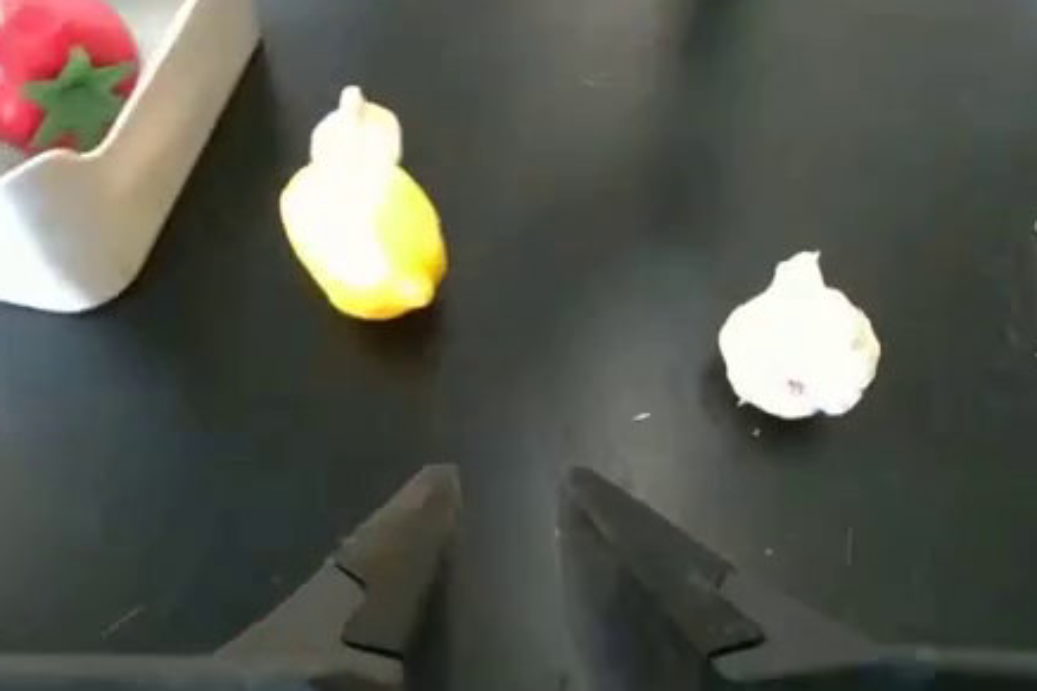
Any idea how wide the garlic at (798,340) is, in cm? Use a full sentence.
A grasp on the garlic at (798,340) requires a jaw opening of about 4.3 cm.
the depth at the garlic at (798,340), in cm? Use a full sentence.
The garlic at (798,340) is at a depth of 23.5 cm.
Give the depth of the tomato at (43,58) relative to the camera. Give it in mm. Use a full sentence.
Measured from the camera, the tomato at (43,58) is 282 mm away.
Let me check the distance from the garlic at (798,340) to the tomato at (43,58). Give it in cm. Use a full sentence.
Going straight from the garlic at (798,340) to the tomato at (43,58) covers 28.2 cm.
